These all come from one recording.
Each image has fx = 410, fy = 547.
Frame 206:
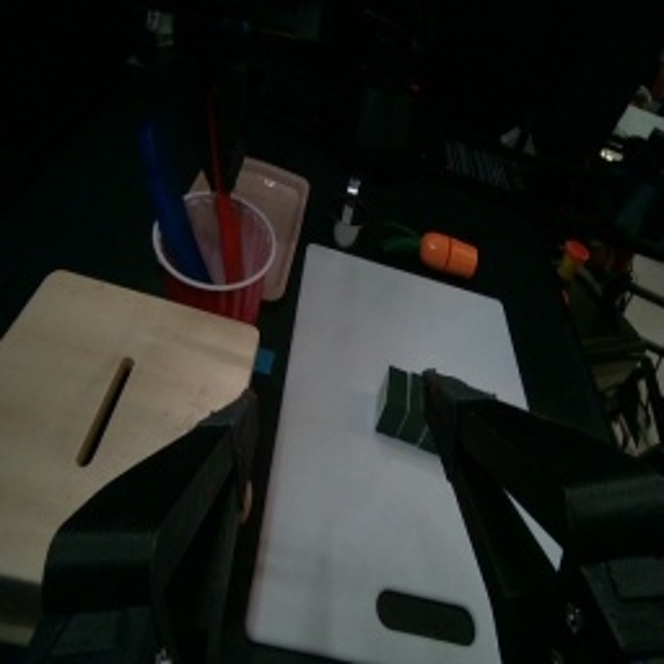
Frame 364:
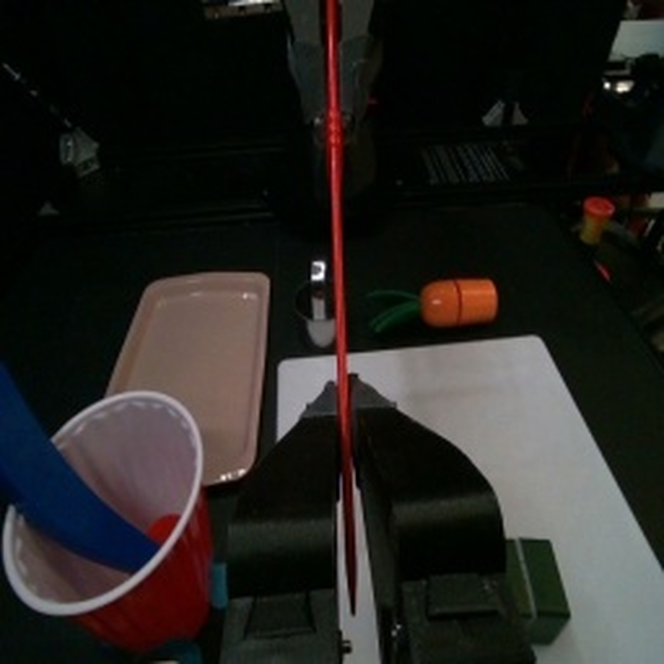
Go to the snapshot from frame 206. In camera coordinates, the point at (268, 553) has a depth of 30.9cm.
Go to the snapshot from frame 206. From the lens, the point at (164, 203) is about 31.1cm away.
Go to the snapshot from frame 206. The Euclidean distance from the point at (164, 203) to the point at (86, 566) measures 27.8cm.
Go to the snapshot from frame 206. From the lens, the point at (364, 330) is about 46.0cm away.
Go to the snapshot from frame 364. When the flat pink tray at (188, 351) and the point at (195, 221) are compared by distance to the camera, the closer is the flat pink tray at (188, 351).
